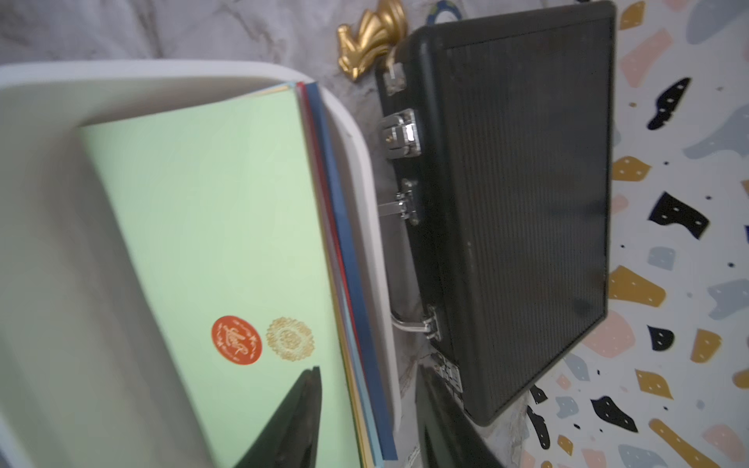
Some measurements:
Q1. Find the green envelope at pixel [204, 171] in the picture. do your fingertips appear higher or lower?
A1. lower

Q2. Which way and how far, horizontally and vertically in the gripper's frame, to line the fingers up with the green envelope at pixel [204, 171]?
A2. 0.074 m left; 0.058 m up

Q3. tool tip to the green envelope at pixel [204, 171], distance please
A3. 0.107 m

